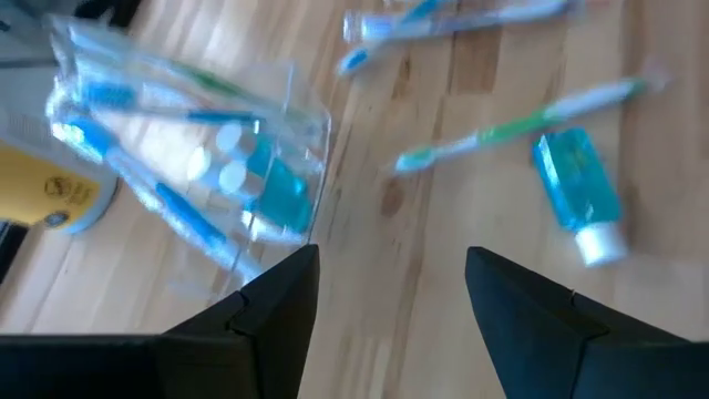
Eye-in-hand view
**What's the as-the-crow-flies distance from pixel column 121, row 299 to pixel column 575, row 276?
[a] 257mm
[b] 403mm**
[b] 403mm

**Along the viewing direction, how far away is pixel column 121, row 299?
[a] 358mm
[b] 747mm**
[a] 358mm

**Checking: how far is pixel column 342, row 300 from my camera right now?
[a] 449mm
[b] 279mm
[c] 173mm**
[b] 279mm

